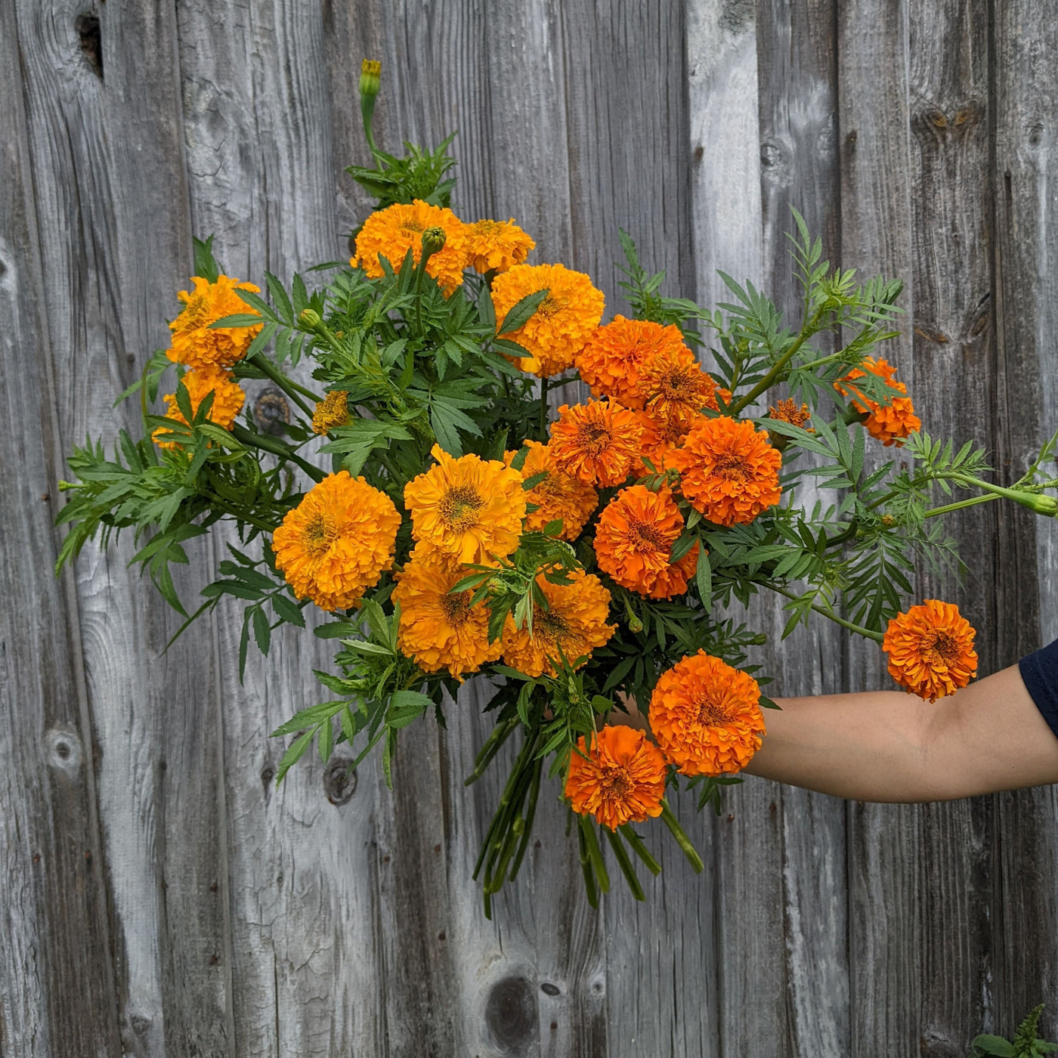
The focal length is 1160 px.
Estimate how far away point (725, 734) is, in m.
0.692
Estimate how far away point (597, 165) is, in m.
1.071
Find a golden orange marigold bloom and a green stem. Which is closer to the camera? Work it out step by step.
Golden orange marigold bloom: at (336, 541), depth ~ 68.7 cm
Green stem: at (830, 615), depth ~ 77.7 cm
Depths: 68.7 < 77.7
Closer: golden orange marigold bloom
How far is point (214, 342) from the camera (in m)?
0.740
